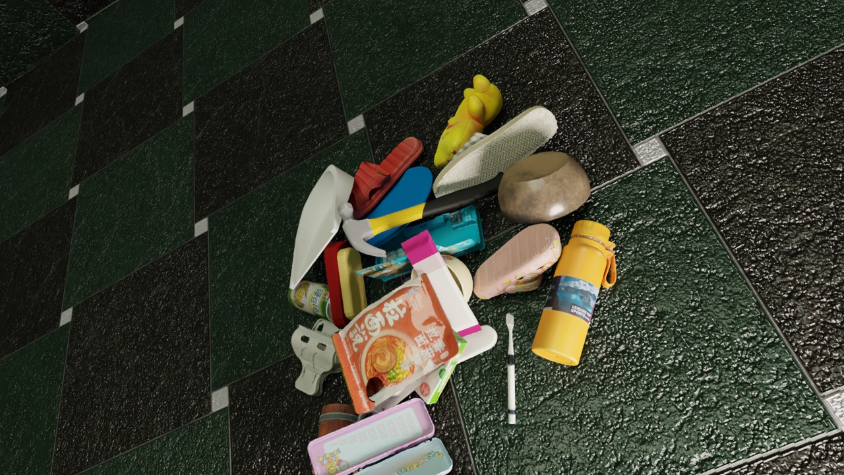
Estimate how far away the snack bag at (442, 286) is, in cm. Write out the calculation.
Edge pixels: (413, 236), (467, 334)
True span ≈ 19.5 cm
Apparent span = √((467 − 413)² + (334 − 236)²) = 112 px
Focal length ≈ 610 px
Depth = focal length × true span ÷ apparent span = 610 × 19.5 ÷ 112 = 106.2 cm
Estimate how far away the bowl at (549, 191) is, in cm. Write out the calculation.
Edge pixels: (498, 188), (590, 188)
True span ≈ 16.3 cm
Apparent span = 590 − 498 = 92 px
Depth = focal length × true span ÷ apparent span = 610 × 16.3 ÷ 92 = 108.1 cm
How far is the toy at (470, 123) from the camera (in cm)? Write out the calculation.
Edge pixels: (493, 83), (435, 166)
True span ≈ 20.8 cm
Apparent span = √((493 − 435)² + (166 − 83)²) = 101 px
Depth = focal length × true span ÷ apparent span = 610 × 20.8 ÷ 101 = 125.6 cm
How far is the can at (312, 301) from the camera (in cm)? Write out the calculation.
Edge pixels: (288, 292), (330, 308)
True span ≈ 9.4 cm
Apparent span = √((330 − 288)² + (308 − 292)²) = 45 px
Depth = focal length × true span ÷ apparent span = 610 × 9.4 ÷ 45 = 127.4 cm
